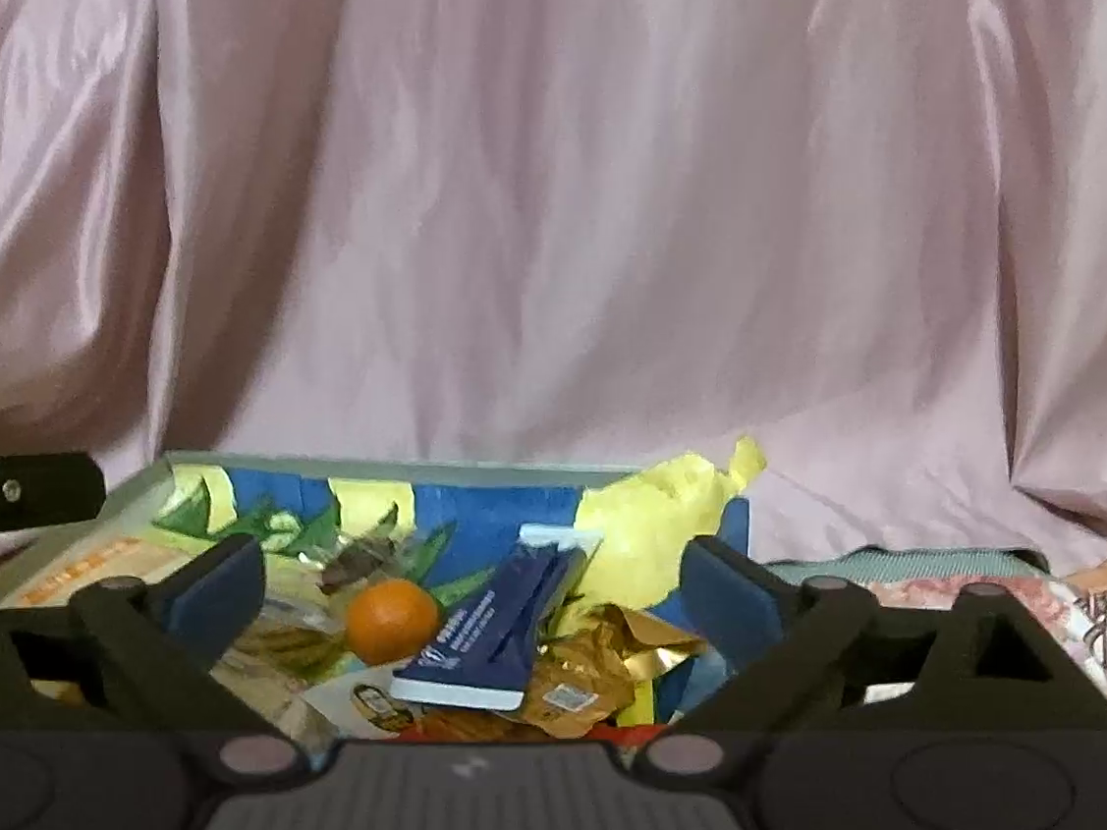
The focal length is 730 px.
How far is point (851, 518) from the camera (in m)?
0.402
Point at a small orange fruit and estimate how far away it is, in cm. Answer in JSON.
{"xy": [390, 619], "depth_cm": 25.4}
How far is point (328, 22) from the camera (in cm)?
45.0
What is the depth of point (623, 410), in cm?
46.2
